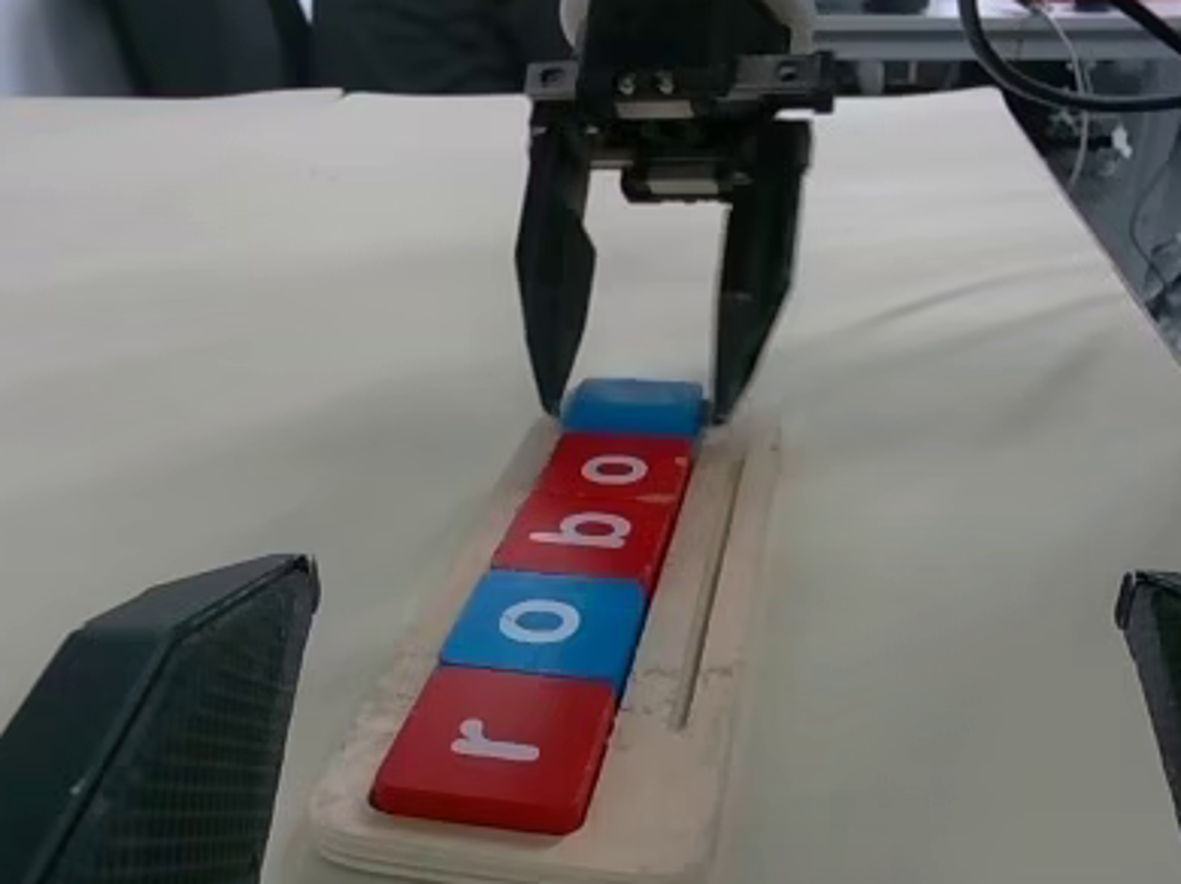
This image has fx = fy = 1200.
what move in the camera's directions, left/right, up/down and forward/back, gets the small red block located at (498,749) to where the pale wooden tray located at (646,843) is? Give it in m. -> 0.021 m right / 0.011 m down / 0.009 m back
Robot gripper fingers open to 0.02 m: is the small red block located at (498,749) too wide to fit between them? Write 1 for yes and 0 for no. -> 1
